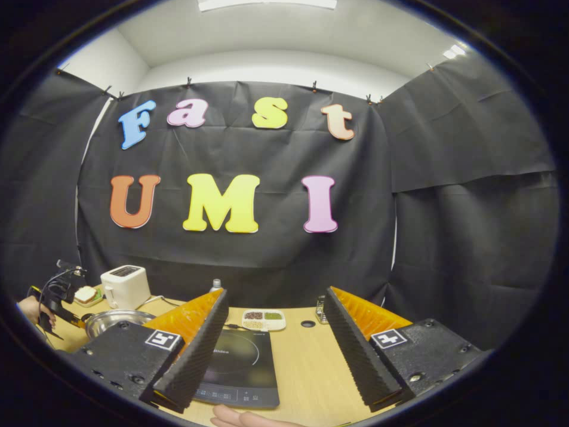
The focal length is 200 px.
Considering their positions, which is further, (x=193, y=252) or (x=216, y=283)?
(x=193, y=252)

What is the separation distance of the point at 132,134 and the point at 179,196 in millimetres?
580

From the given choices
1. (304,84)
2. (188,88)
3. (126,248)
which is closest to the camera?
(126,248)

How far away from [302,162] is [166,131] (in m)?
0.778

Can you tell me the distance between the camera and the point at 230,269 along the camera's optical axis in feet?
2.820

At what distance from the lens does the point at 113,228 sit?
69.7 cm

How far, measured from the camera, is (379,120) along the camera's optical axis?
3.326 ft

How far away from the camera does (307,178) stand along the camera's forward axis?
0.942 meters

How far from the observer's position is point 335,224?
0.925 m

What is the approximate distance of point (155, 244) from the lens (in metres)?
0.784

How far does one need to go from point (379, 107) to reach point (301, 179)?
874mm

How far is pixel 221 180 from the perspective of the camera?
2.951ft

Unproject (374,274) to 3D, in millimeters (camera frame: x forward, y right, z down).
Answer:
(907, 490, 366)

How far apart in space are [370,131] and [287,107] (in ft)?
1.734

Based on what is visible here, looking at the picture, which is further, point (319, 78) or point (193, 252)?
point (319, 78)

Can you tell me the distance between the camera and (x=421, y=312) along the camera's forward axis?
60.9cm

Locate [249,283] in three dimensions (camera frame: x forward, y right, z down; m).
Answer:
(0.865, -0.164, 0.387)
